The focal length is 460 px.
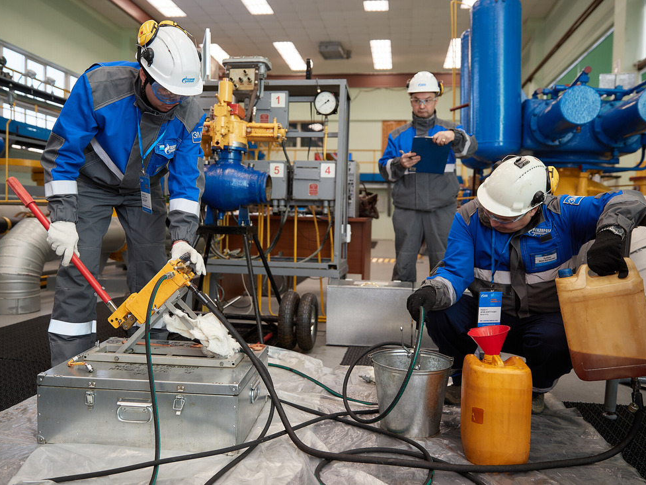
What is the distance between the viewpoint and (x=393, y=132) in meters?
2.83

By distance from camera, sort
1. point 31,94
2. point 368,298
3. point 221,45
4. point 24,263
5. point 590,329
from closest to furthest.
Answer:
point 590,329
point 368,298
point 24,263
point 31,94
point 221,45

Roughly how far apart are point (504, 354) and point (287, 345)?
1.04 m

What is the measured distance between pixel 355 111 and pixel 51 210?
11660mm

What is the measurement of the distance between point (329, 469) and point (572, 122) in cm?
259

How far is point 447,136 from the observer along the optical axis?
94.9 inches

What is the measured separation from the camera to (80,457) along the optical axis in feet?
3.74

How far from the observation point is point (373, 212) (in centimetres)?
470

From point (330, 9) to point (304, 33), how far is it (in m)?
1.20

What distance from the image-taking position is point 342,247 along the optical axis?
2.95 m

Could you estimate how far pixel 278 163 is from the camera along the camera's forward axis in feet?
8.59

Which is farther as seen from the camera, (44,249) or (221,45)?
(221,45)

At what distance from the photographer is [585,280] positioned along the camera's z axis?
4.11ft

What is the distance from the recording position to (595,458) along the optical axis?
1181mm

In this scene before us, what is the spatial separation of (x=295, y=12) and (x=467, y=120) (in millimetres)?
6097

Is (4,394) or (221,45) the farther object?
(221,45)

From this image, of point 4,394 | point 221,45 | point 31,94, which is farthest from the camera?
point 221,45

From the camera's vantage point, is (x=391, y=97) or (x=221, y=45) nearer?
(x=221, y=45)

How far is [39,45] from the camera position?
7824 millimetres

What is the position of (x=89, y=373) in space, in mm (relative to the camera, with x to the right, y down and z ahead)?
(-620, 348, 1225)

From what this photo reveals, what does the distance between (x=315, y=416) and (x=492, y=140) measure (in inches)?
99.7

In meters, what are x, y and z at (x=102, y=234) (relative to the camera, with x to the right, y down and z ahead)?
(-0.83, -0.03, 1.73)

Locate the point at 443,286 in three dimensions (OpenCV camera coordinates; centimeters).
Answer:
(39, 14, 151)
